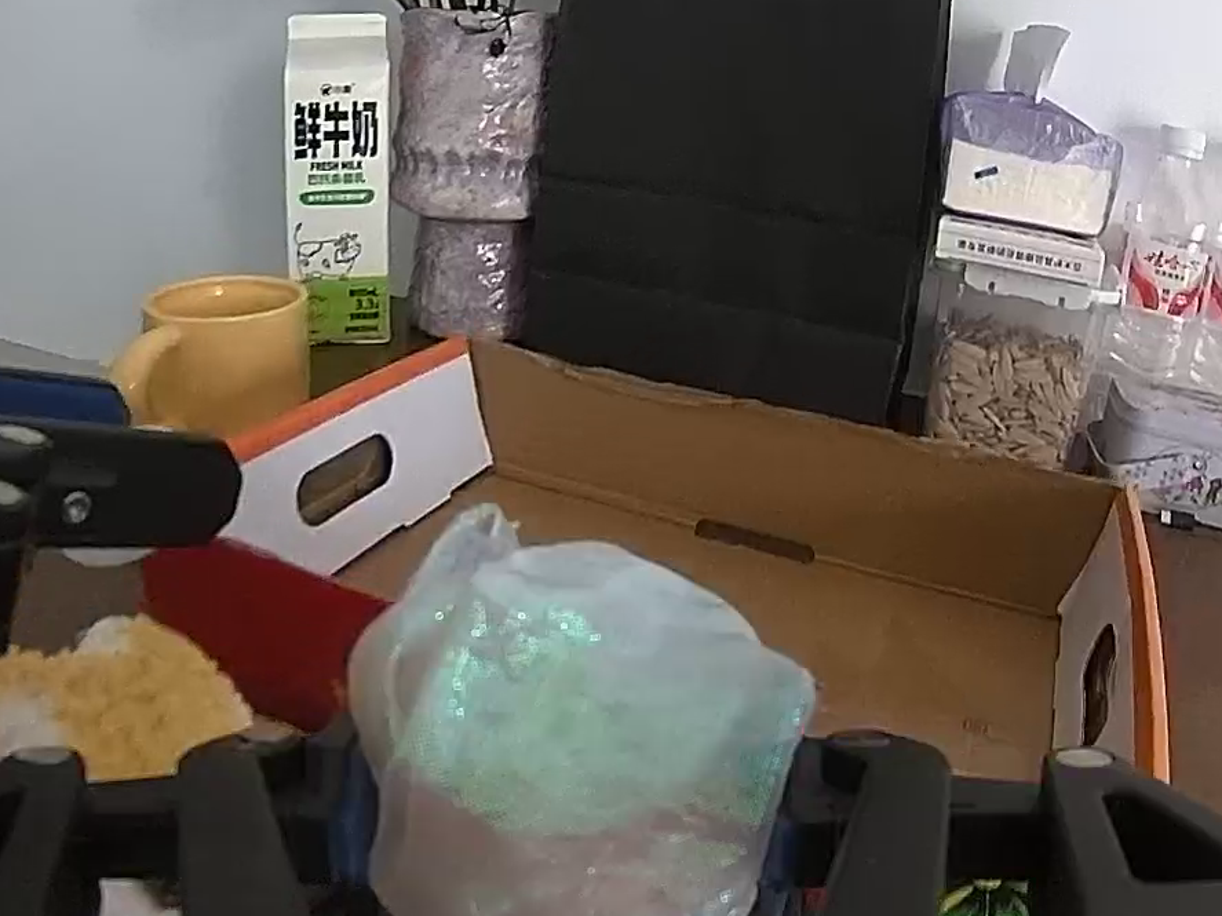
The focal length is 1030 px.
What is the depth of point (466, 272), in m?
0.726
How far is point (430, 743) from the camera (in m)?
0.104
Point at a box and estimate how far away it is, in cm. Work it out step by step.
Position in the image: (336, 55)
Edges: (285, 178), (387, 178)
Size in pixels = 387 − 285 = 102 px
Actual size ≈ 7.1 cm
Depth = focal length × actual size / size in pixels = 1030 × 7.1 / 102 = 71.7 cm
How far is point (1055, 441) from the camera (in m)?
0.574
